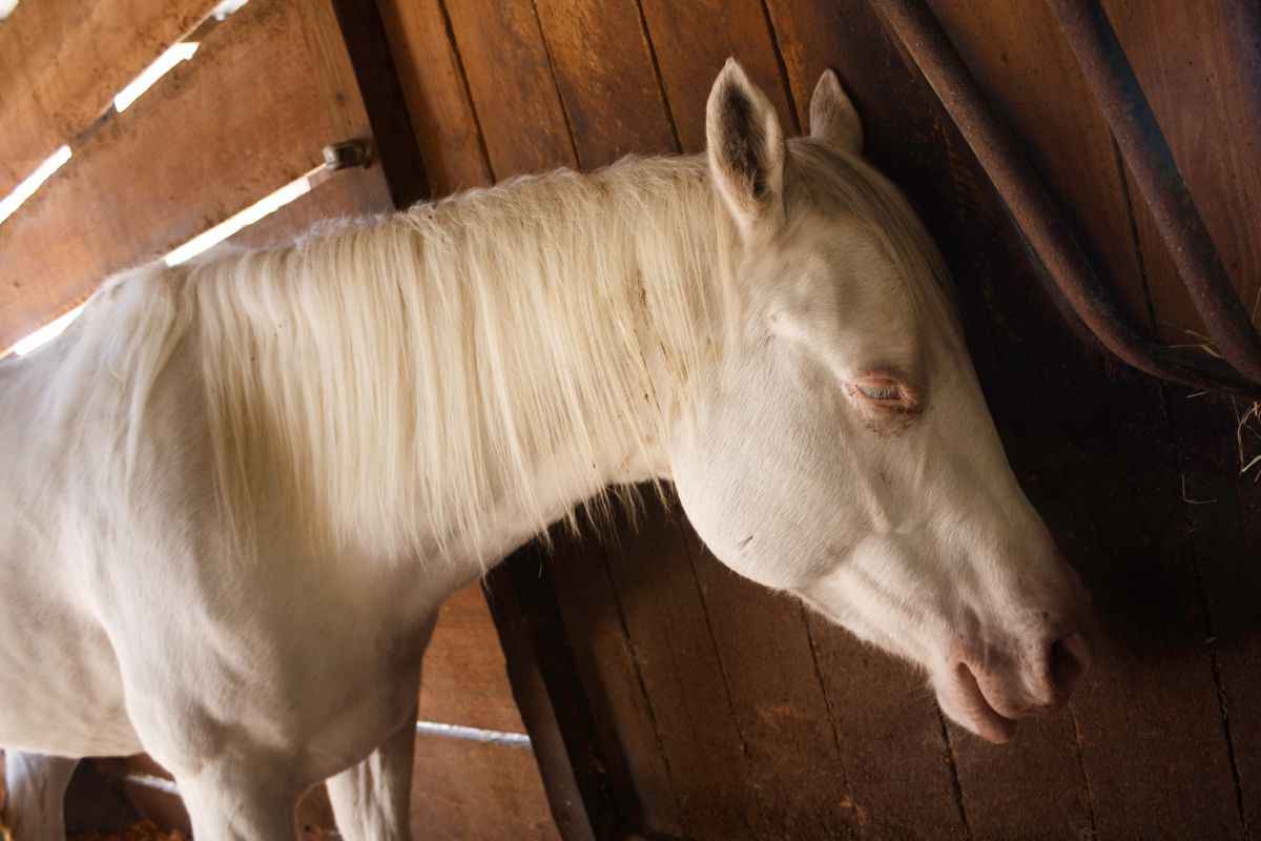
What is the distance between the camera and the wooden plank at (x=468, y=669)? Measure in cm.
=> 153.3 centimeters or so.
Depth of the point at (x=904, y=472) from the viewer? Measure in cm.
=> The camera is 86.3 centimeters from the point at (x=904, y=472).
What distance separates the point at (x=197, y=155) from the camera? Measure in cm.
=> It's 153.8 centimeters away.
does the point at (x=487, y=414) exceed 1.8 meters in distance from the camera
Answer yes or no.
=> no
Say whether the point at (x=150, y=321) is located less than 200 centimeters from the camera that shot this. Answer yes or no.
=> yes
